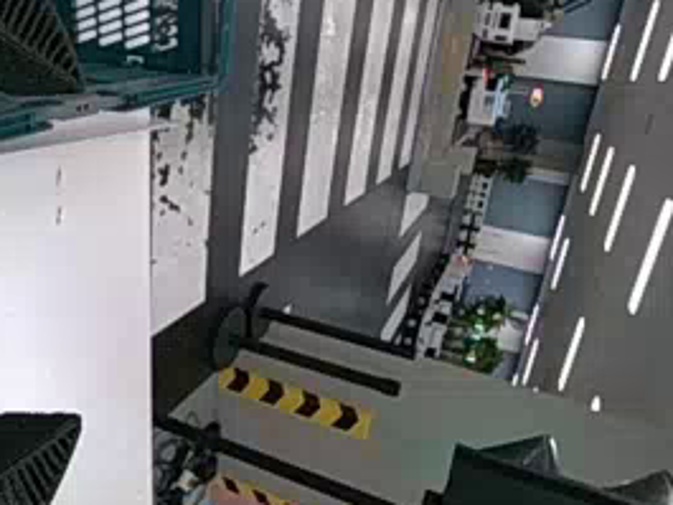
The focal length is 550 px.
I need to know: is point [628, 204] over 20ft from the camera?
Yes
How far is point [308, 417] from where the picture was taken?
8.5ft
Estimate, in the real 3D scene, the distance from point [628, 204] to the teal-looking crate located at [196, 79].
26.7ft
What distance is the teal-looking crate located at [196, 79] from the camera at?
1.3ft
